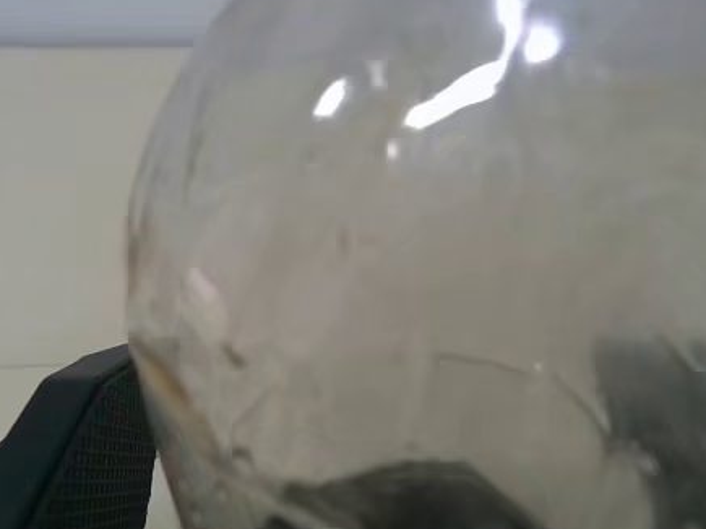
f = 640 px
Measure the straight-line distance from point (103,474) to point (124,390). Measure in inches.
0.4 in

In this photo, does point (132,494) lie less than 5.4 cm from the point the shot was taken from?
no

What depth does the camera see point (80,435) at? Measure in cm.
6.7 cm

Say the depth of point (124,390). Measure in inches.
3.1 in

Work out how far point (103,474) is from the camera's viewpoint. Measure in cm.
7.1 cm

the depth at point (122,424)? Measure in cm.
7.7 cm

